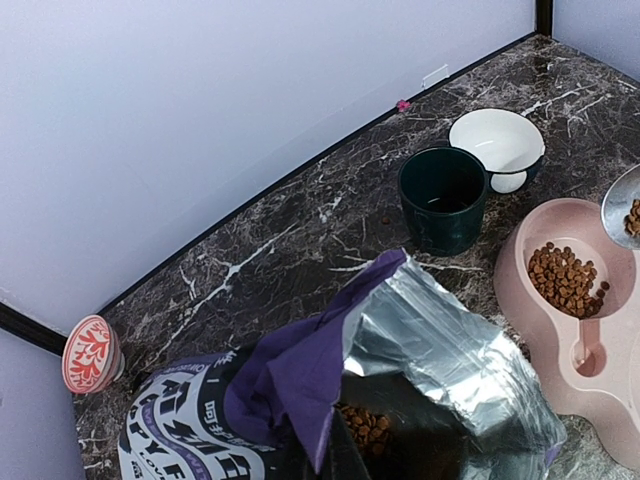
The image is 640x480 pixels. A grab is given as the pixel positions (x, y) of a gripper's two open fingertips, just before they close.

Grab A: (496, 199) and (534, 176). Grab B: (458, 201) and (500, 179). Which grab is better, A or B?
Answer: B

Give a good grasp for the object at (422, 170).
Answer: [[398, 217], [489, 221]]

